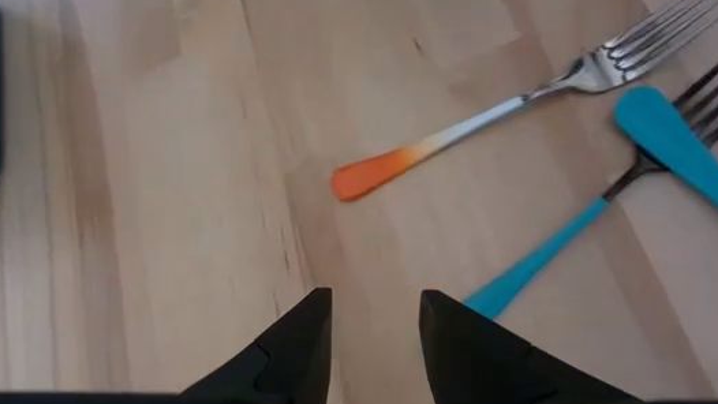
Operator: Hauling the dark blue-handled fork at (702, 111) over to the blue handle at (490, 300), which side of the dark blue-handled fork at (702, 111) is the trailing side, left or right?
Robot: right
Operator: In a mirrored copy of this image, which would be further left, the dark blue-handled fork at (702, 111) or the blue handle?
Robot: the dark blue-handled fork
Operator: A stop to keep the orange-handled fork at (635, 51) from being shoved away by the gripper should go on which side of the orange-handled fork at (635, 51), left or right, in the camera's view?
Robot: right
